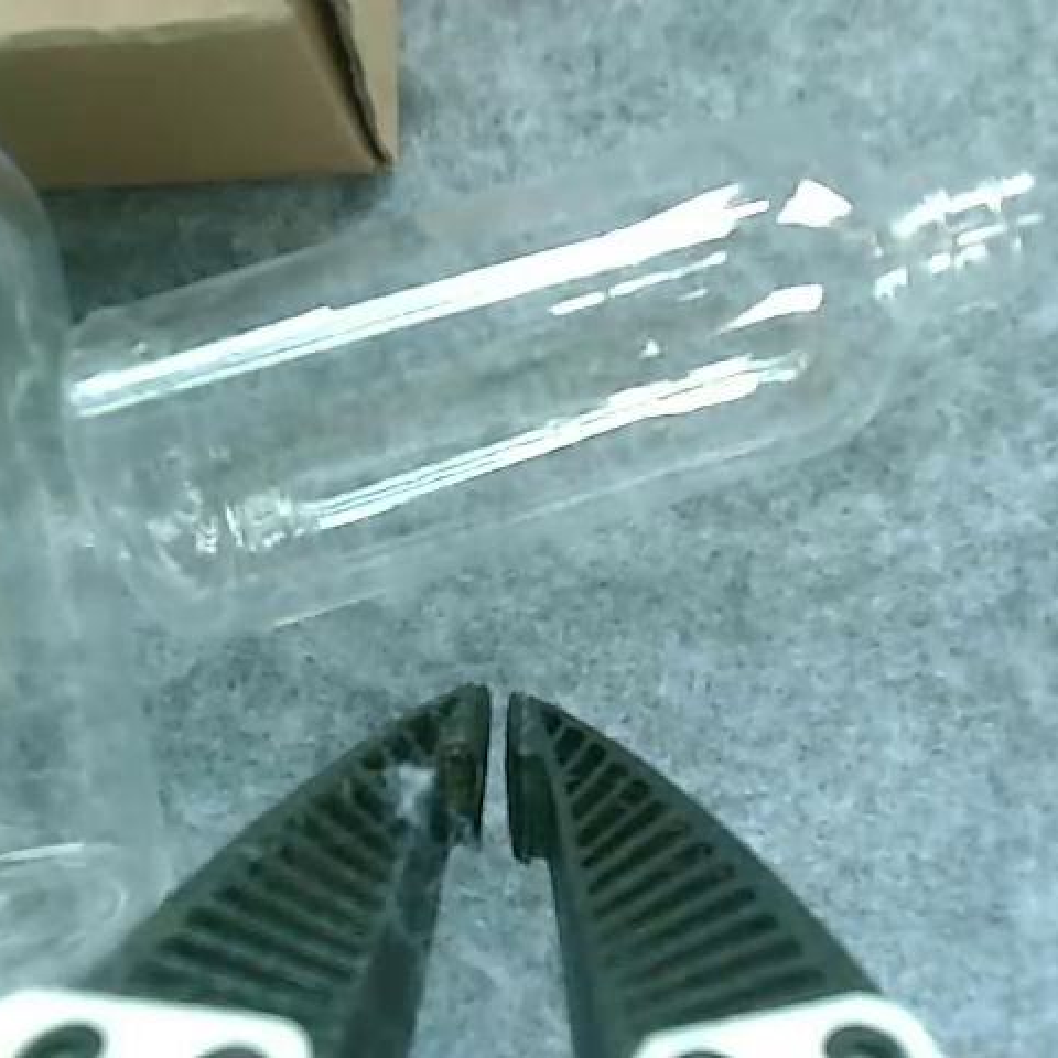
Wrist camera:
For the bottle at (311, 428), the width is 5 centimetres.
